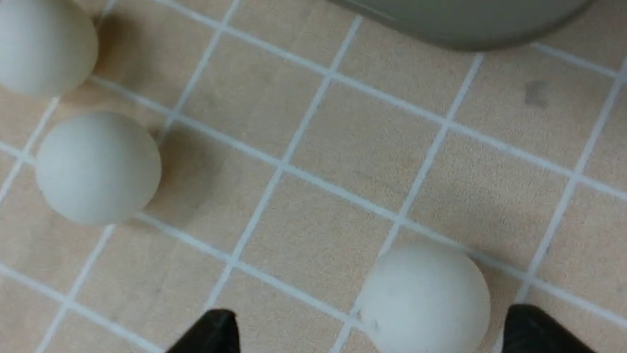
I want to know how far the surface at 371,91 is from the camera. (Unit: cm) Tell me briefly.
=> From the viewpoint of this photo, the surface at 371,91 is 24.5 centimeters away.
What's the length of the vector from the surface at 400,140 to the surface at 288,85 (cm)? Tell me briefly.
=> distance from the surface at 400,140 to the surface at 288,85 is roughly 4.9 centimeters
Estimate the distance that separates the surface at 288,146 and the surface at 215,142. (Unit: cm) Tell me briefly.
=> From the surface at 288,146 to the surface at 215,142 it is 2.8 centimeters.
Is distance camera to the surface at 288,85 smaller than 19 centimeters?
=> No
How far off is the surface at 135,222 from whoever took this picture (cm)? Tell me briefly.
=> From the viewpoint of this photo, the surface at 135,222 is 24.9 centimeters away.
